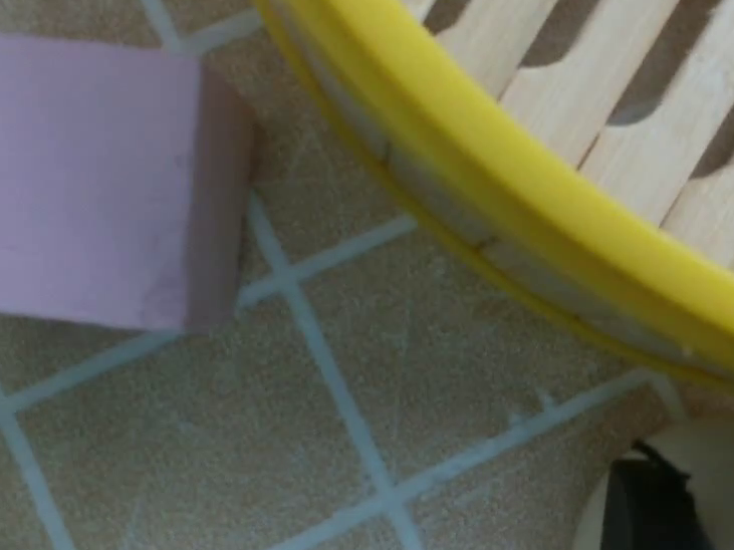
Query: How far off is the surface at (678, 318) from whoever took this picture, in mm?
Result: 87 mm
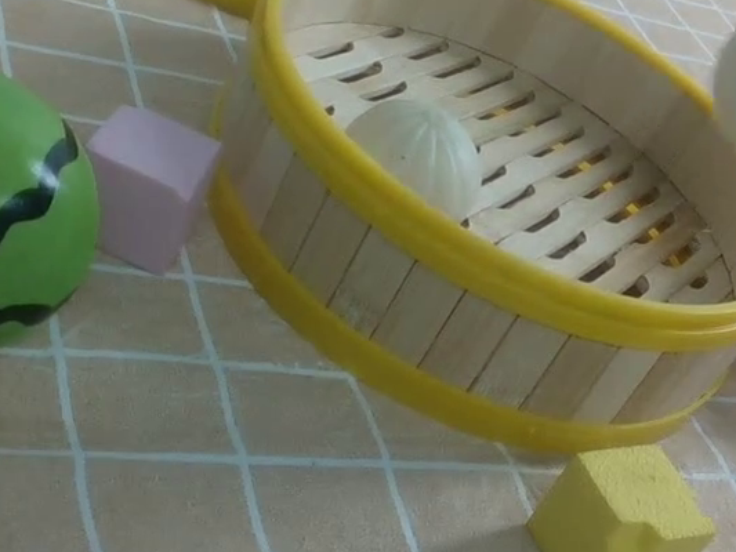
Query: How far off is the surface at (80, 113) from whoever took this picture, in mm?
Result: 455 mm
